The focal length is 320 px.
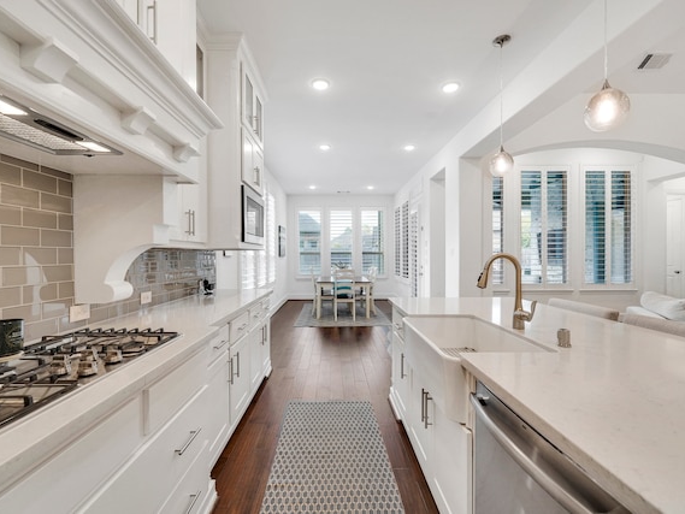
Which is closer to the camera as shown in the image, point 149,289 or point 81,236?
point 81,236

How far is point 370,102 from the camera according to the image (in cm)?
329

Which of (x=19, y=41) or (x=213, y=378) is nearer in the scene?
(x=19, y=41)

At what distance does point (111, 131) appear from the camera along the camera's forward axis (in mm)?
991

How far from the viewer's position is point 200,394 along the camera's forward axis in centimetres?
139

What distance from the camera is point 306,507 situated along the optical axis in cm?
154

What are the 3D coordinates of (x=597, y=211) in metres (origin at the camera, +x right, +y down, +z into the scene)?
(4.10, -0.73, 5.10)

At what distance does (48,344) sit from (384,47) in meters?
2.67

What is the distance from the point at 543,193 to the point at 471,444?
16.8ft

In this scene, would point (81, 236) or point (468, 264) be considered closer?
point (81, 236)

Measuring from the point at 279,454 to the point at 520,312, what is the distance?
1619 mm

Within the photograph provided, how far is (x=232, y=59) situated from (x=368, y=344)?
3489 mm

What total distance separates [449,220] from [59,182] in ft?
13.4

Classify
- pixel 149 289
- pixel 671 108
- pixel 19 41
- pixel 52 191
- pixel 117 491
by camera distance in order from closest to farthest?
1. pixel 19 41
2. pixel 117 491
3. pixel 52 191
4. pixel 149 289
5. pixel 671 108

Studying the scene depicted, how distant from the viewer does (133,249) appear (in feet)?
4.66

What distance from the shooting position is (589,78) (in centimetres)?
227

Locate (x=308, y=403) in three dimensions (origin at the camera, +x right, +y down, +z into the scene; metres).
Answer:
(-0.28, 1.21, 2.59)

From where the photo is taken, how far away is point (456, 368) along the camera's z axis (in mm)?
1123

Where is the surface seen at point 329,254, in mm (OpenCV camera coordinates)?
(-356, -61, 8404)

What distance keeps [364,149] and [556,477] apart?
465cm

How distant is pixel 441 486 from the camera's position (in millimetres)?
1417

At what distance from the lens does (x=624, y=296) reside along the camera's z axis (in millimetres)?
5054

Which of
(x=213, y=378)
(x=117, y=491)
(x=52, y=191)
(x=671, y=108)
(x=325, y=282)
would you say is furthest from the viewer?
(x=325, y=282)
